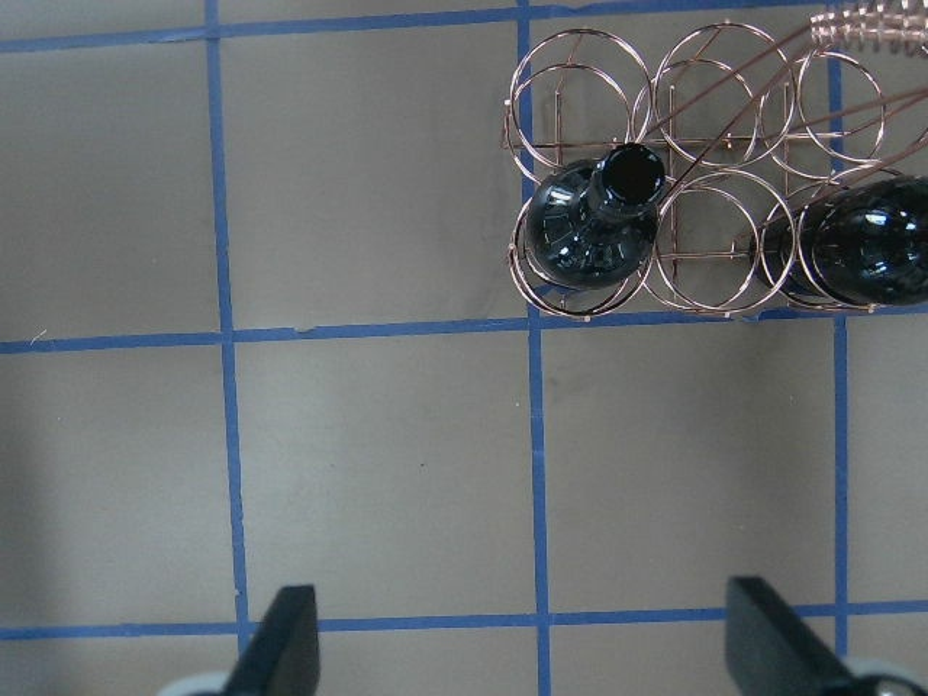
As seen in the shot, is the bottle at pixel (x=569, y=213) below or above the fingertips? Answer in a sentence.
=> In the shot, the bottle at pixel (x=569, y=213) is above the fingertips.
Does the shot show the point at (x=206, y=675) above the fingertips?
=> No.
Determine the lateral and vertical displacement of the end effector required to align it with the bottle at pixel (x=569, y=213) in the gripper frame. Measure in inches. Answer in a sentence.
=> The gripper should go 1.6 in to the right and 4.3 in up.
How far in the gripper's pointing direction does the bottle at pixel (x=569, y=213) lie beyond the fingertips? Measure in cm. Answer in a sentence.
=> Counting only the direction the gripper points, the bottle at pixel (x=569, y=213) is ahead of the jaw tips by 19.3 cm.
